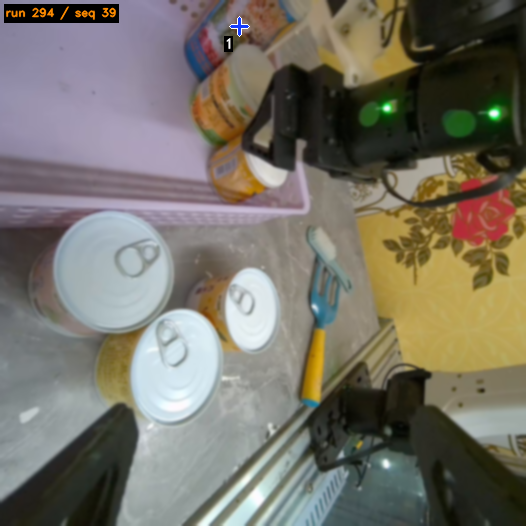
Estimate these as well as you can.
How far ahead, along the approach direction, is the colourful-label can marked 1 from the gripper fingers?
31.6 centimeters
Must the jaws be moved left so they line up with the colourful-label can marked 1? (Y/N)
Y
